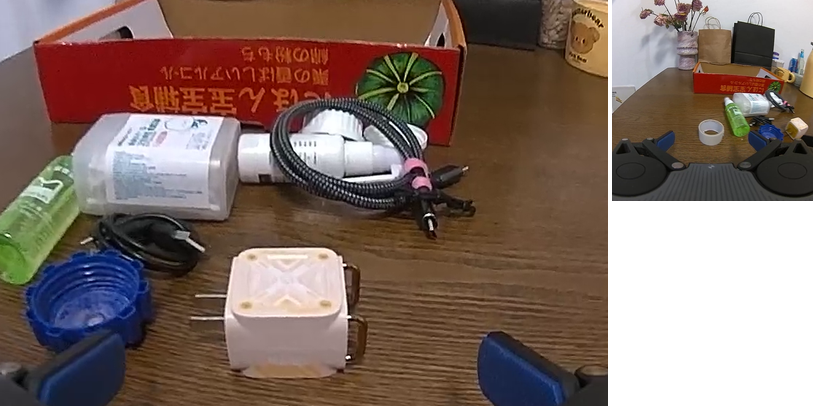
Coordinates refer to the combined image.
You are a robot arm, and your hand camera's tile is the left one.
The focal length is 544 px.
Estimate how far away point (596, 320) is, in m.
0.214
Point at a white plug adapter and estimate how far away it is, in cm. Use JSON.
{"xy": [288, 312], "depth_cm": 18.0}
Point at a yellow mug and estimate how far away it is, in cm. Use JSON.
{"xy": [602, 37], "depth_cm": 51.0}
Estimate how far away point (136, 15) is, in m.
0.527
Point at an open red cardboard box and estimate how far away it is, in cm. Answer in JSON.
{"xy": [250, 94], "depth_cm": 36.9}
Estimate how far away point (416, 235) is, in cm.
27.4
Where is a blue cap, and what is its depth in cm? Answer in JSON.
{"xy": [89, 298], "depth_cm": 21.9}
